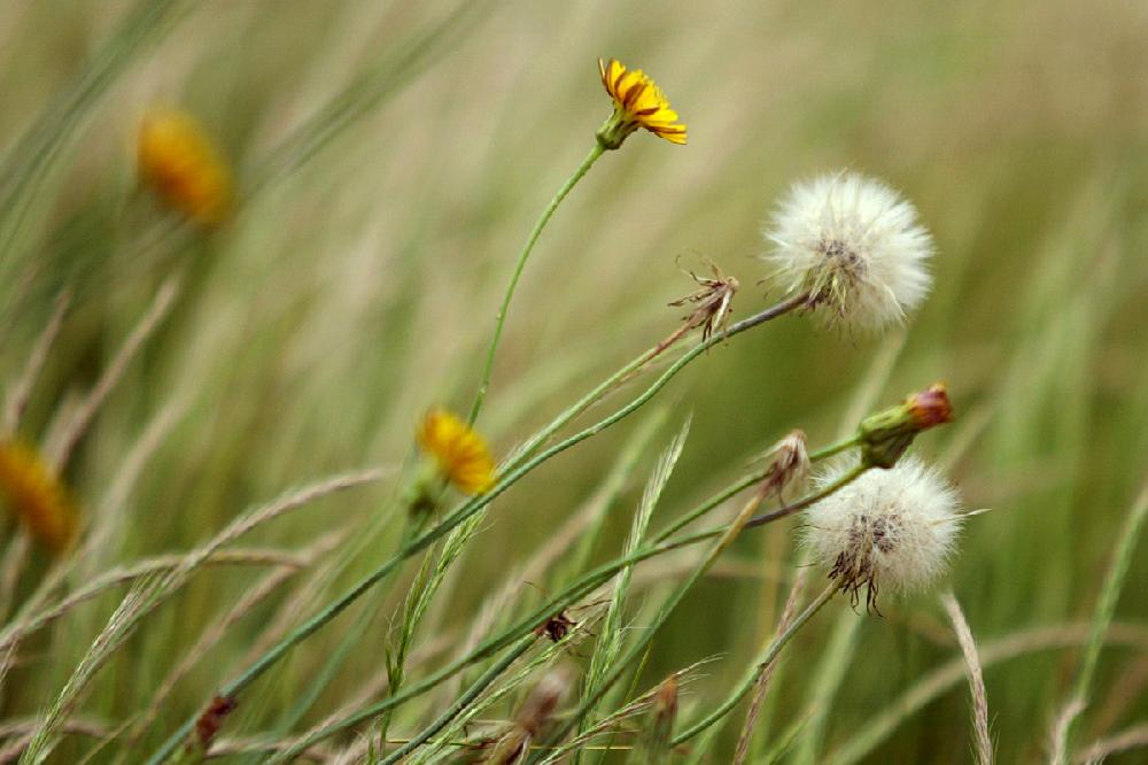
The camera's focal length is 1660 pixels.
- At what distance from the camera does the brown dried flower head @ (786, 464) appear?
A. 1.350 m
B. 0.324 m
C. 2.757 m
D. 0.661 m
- B. 0.324 m
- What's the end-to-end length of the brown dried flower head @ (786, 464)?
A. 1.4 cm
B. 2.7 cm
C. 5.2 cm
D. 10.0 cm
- A. 1.4 cm
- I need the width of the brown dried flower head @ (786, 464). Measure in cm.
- 0.9 cm
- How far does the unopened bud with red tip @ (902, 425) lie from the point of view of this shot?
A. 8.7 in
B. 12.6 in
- B. 12.6 in
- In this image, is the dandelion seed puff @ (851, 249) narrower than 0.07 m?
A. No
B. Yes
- B. Yes
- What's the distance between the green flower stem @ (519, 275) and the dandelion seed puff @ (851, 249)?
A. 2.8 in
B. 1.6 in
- A. 2.8 in
